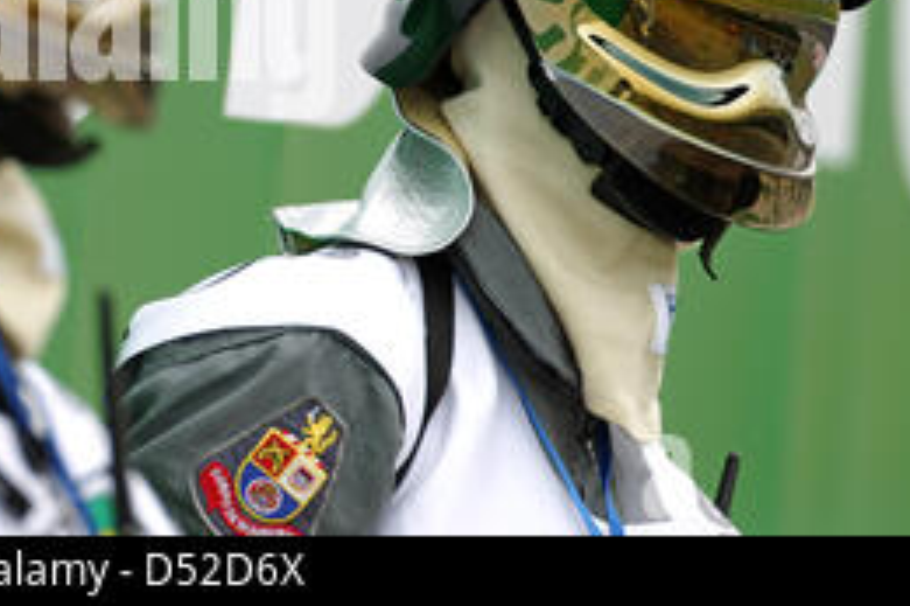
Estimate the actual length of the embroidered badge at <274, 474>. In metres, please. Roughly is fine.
0.1m
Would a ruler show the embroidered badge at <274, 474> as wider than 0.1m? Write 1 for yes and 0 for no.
0
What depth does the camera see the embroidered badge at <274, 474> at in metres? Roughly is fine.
2.3m
